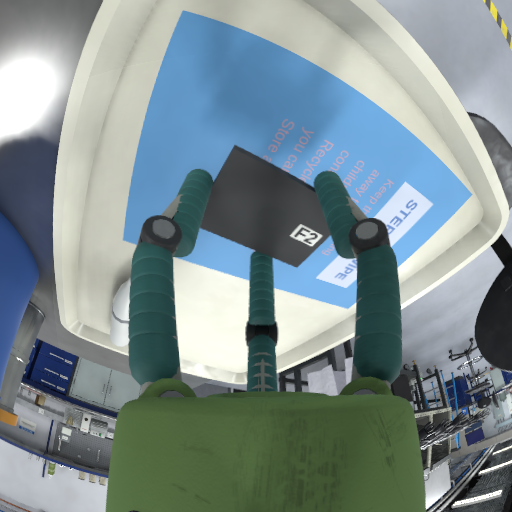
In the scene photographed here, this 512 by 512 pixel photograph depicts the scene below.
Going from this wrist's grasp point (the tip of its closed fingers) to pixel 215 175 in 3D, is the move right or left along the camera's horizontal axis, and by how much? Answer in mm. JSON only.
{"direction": "left", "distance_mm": 33}

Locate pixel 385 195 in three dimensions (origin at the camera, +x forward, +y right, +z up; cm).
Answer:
(18.9, 10.5, 4.9)

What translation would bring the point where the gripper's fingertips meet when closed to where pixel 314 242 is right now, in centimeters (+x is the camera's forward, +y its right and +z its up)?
(1.8, 3.0, -1.0)

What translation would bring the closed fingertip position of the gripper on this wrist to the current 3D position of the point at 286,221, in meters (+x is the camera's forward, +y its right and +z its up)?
(0.007, 0.013, 0.001)

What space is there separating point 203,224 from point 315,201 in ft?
0.197

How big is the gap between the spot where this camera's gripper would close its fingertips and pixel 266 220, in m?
0.007

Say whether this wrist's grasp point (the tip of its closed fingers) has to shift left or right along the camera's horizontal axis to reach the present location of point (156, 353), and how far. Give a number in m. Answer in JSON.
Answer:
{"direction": "left", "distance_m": 0.028}

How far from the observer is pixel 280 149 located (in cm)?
16.5

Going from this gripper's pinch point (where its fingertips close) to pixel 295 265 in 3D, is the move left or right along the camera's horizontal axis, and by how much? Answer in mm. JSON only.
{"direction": "right", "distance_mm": 21}

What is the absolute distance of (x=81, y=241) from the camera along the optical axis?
0.749 feet

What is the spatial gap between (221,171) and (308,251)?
0.070 meters

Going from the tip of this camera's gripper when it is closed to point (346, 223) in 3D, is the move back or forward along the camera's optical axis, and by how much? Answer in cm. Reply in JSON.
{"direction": "back", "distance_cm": 3.9}

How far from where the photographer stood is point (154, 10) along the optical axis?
94mm

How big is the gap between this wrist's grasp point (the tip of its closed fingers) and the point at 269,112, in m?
0.075

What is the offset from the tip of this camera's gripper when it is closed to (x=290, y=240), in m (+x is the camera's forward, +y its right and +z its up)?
(0.017, 0.016, -0.009)

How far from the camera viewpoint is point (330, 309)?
0.311 m

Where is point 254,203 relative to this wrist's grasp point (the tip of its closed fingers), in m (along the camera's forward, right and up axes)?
(-0.001, -0.004, 0.009)

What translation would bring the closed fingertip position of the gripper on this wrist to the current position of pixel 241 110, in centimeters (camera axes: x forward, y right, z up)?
(1.7, -1.3, 7.4)

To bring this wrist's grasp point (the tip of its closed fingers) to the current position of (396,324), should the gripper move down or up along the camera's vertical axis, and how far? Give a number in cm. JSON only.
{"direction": "down", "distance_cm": 3.6}

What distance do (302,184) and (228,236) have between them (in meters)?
0.050
